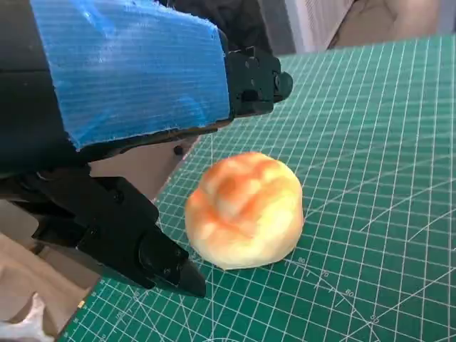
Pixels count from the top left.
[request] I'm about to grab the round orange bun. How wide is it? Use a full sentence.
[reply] Measured across, the round orange bun comes to 0.074 m.
